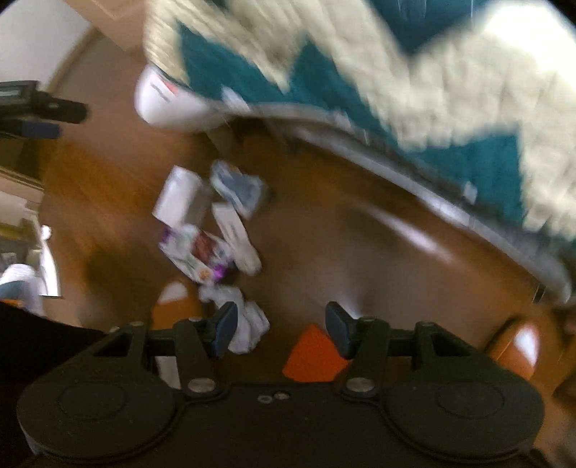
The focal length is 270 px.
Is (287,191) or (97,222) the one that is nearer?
(287,191)

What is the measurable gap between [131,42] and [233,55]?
3.257 ft

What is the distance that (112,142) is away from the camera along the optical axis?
2.219 ft

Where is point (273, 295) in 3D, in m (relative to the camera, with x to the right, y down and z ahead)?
(-0.026, 0.106, 0.460)

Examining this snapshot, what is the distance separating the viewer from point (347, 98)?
0.20m

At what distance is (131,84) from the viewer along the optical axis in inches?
28.27

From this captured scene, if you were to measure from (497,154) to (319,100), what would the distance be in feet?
0.55

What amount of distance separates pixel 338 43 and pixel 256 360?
474mm

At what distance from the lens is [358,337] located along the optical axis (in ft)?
0.29

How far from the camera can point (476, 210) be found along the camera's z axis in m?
0.29

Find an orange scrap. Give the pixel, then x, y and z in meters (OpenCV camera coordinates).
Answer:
[311, 354], at (0.039, 0.196, 0.406)

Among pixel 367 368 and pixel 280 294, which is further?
pixel 280 294

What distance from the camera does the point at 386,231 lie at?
1.409 ft

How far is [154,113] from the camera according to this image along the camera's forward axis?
0.40 metres

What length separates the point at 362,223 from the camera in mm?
443

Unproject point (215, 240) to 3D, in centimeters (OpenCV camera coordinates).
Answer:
(-13.6, 1.2, 49.6)

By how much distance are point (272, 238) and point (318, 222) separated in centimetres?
8.7

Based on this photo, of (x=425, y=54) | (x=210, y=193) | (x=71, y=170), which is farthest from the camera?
(x=71, y=170)
